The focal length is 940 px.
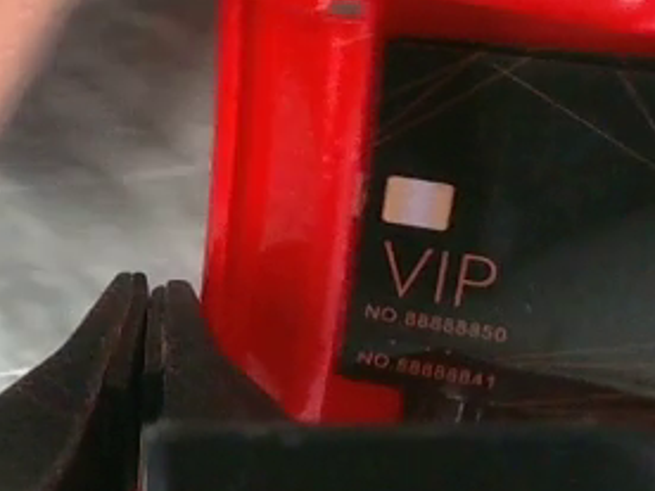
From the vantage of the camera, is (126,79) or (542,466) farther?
(126,79)

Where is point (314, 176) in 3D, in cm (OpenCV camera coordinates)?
(-0.2, -1.0, 13.0)

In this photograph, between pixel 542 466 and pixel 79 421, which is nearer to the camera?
pixel 542 466

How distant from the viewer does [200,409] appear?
3.48 inches

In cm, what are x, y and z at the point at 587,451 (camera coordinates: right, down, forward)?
(1.0, 0.8, 3.8)

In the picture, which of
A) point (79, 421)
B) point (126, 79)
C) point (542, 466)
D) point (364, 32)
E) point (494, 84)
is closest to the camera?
point (542, 466)

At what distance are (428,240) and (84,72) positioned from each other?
2.68 inches

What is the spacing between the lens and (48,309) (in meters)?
0.18

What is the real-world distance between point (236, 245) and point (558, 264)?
0.164 ft

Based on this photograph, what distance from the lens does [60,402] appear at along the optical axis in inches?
3.62

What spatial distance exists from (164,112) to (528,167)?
2.53 inches

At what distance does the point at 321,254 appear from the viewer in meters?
0.13

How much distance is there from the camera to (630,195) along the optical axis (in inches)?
5.74

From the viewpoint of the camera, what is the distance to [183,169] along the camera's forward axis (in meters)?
0.17

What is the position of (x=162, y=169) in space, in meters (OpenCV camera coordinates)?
(-0.031, -0.014, 0.171)

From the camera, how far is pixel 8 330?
7.25 inches

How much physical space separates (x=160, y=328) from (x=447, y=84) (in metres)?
0.06

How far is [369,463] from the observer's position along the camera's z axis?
3.7cm

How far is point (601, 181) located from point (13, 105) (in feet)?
0.33

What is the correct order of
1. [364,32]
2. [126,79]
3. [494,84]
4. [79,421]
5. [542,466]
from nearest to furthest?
[542,466], [79,421], [364,32], [494,84], [126,79]

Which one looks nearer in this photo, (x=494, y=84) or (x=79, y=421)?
(x=79, y=421)

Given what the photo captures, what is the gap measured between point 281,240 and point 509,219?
36 millimetres

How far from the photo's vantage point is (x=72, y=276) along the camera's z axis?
0.18 meters
